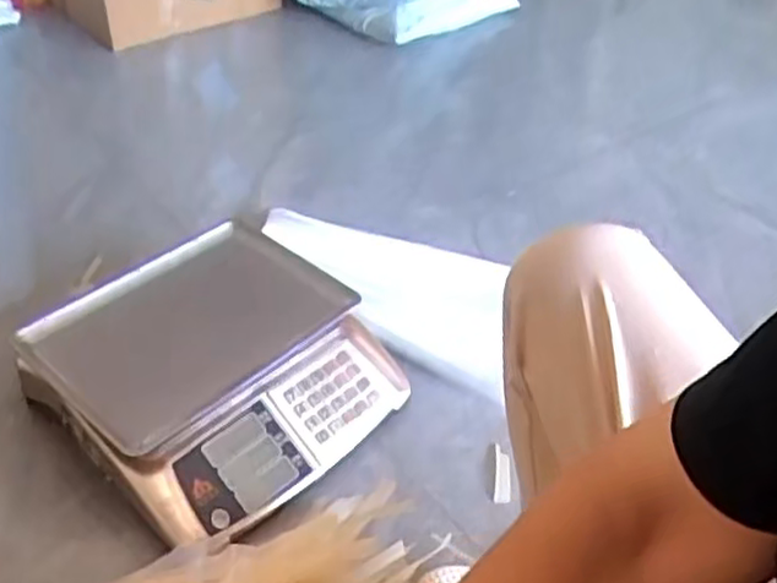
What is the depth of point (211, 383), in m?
0.925
